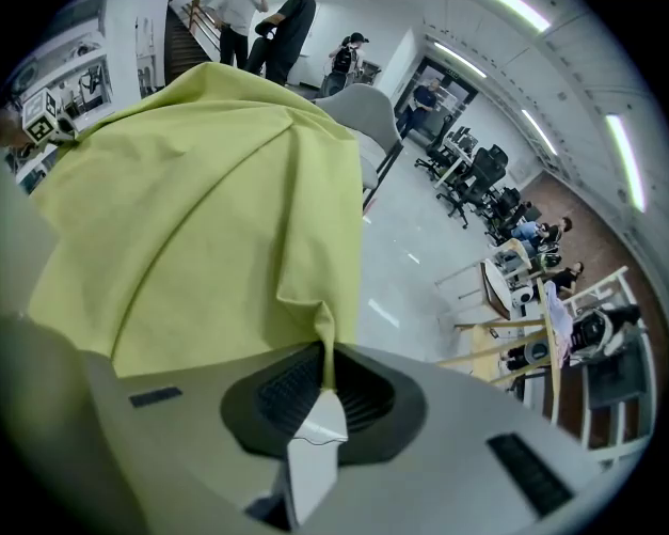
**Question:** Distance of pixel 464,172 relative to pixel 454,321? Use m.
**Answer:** Approximately 2.08 m.

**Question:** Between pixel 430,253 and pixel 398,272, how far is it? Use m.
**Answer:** ~0.56 m

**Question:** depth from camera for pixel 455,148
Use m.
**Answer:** I'd estimate 2.17 m.

